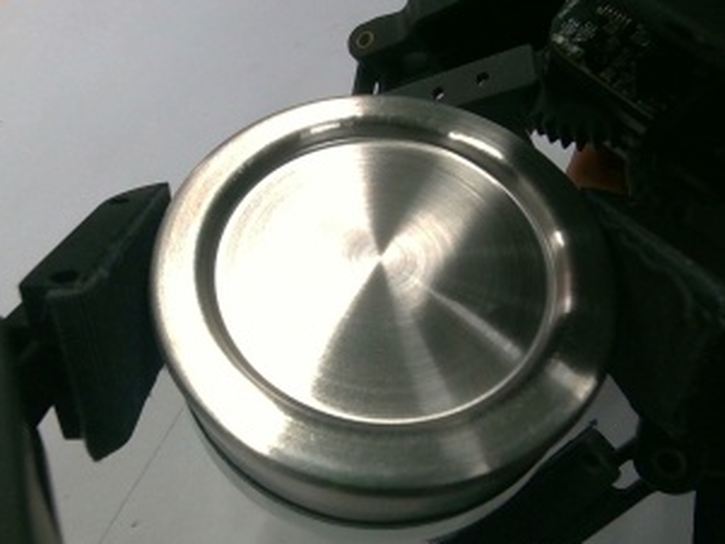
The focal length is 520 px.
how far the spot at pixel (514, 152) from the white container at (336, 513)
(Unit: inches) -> 2.5 inches.
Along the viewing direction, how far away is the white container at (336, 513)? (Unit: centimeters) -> 7.2 centimeters.
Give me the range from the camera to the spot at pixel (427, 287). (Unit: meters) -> 0.079 meters.
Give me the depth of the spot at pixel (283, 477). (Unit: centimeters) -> 6.7 centimeters.
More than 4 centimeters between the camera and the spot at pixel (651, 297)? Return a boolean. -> True
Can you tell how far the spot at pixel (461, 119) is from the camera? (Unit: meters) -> 0.092 meters.
